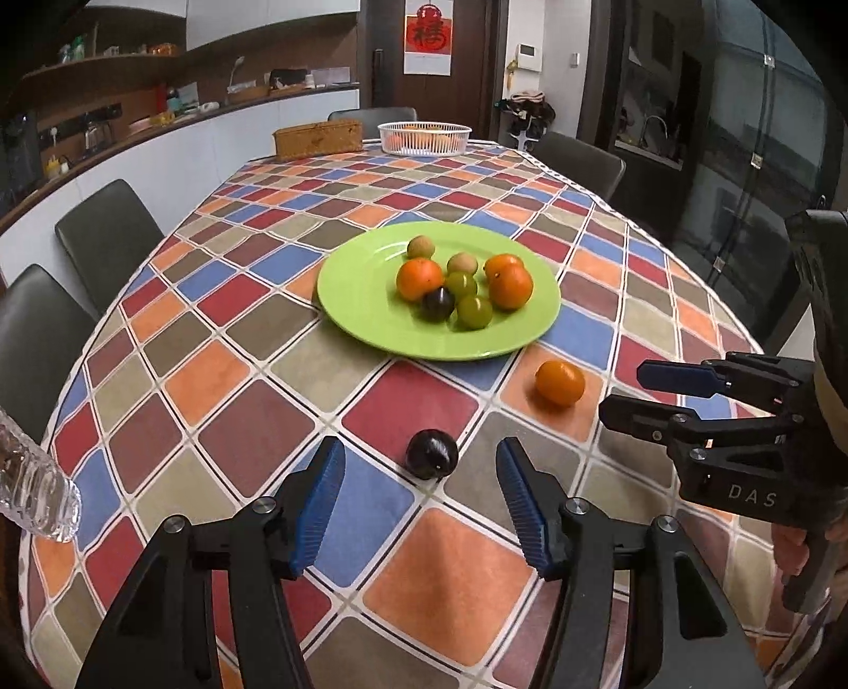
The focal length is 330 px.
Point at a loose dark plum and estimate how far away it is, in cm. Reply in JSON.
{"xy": [432, 455], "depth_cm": 16.6}
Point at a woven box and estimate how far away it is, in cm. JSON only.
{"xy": [318, 139], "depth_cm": 72.3}
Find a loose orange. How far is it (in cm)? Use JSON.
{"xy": [559, 382], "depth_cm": 19.7}
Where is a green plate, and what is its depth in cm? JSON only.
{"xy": [361, 297], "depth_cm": 27.1}
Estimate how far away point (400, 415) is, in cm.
20.4
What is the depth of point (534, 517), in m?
0.075
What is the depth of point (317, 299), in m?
0.284
